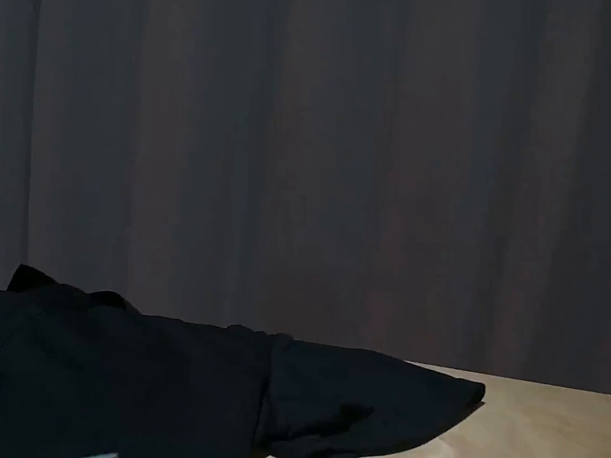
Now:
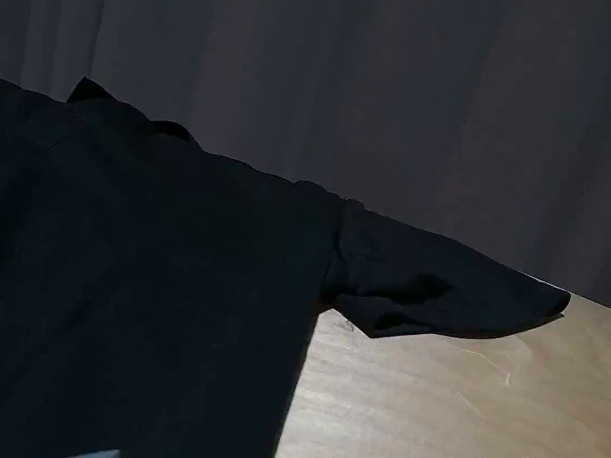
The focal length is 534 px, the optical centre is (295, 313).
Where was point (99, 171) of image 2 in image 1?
[46, 365]
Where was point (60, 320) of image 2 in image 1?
out of view
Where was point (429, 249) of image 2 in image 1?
[353, 369]
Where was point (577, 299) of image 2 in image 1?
[498, 381]
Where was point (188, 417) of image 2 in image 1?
out of view
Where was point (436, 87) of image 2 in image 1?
[349, 193]
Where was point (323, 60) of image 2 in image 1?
[242, 188]
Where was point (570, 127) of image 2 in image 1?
[476, 204]
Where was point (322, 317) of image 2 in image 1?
out of view
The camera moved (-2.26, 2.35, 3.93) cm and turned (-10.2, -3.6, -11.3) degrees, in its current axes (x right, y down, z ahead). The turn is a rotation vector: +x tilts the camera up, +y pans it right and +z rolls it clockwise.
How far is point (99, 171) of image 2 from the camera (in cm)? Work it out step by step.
Match in image 1: (46, 365)
Lens distortion: too large to triangulate
Estimated depth ≈ 28.2 cm
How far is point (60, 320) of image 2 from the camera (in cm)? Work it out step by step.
Match in image 1: out of view, so can't triangulate
Estimated depth ≈ 16.4 cm
